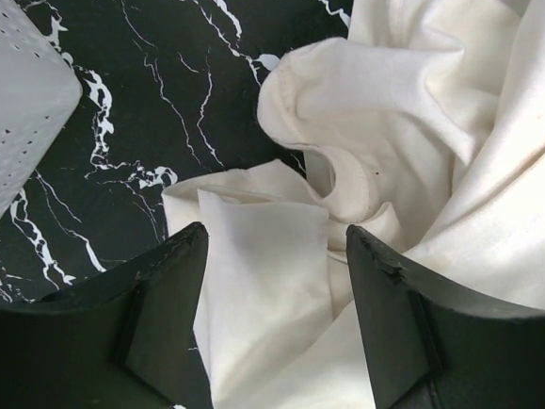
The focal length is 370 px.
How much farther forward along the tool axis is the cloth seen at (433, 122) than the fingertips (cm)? Around 2.0 cm.
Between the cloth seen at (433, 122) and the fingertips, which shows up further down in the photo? The fingertips.
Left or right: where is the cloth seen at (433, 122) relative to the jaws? Right.
